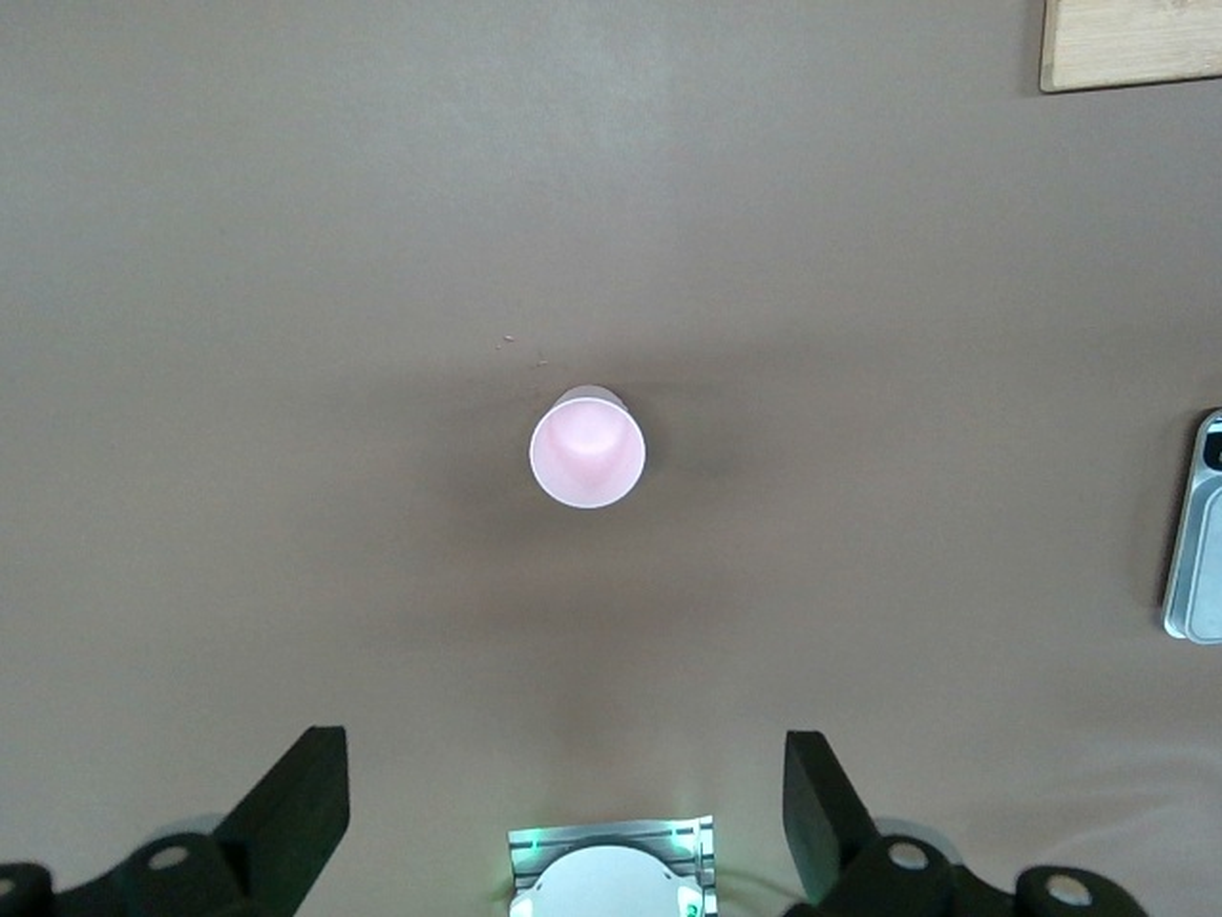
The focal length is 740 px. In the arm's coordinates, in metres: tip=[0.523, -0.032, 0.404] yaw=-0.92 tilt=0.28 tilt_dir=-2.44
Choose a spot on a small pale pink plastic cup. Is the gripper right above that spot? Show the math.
Small pale pink plastic cup: at (587, 444)
Where the gripper would land: (592, 352)
Error right in the picture ~ -0.006 m
Error up in the picture ~ -0.059 m
Picture right, in the arm's axes = (cos(yaw), sin(yaw)) = (cos(-0.92), sin(-0.92)) = (0.606, -0.796)
Picture up, in the arm's axes = (-sin(yaw), cos(yaw)) = (0.796, 0.606)
Move = error right * picture right + error up * picture up = -0.006 * (0.606, -0.796) + (-0.059) * (0.796, 0.606) = (-0.051, -0.031) m
Target = tip + move = (0.523, -0.032) + (-0.051, -0.031) = (0.472, -0.063) m
Distance to move = sqrt((-0.051)**2 + (-0.031)**2) = 0.060 m
Lined up (within 0.02 m)? 0.060 >= 0.02, so no
